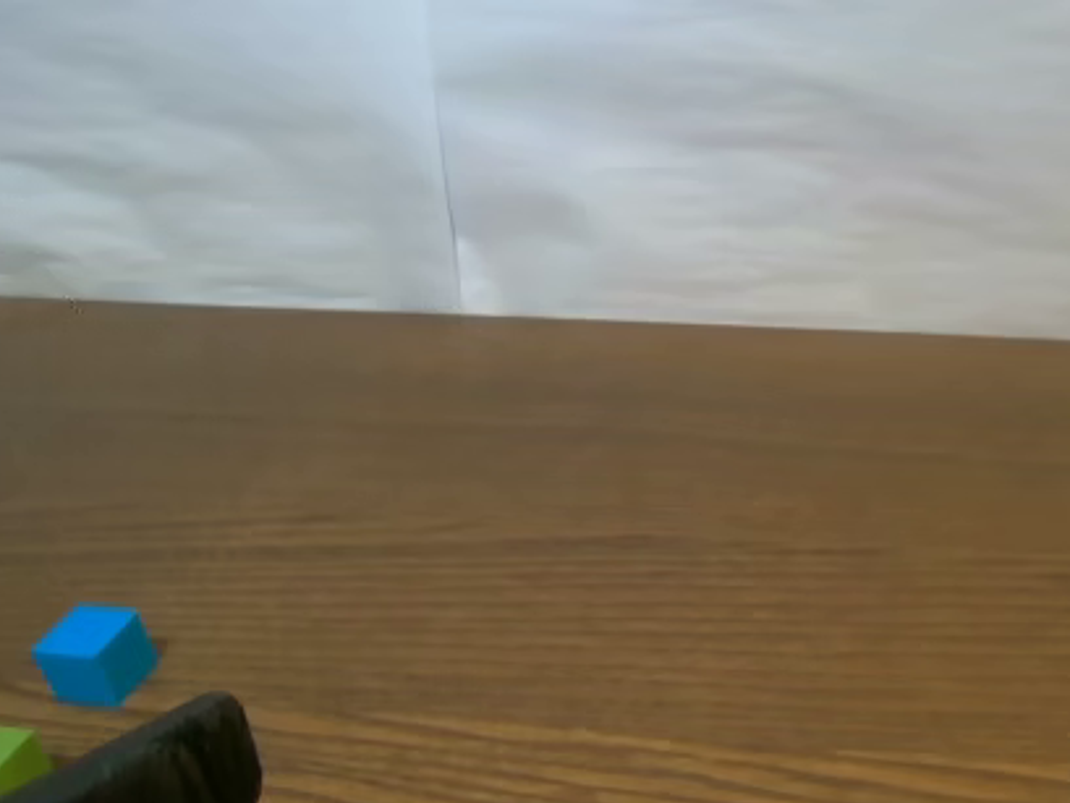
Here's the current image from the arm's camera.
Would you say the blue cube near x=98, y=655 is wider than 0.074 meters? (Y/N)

N

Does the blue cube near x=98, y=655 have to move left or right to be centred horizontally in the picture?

Right

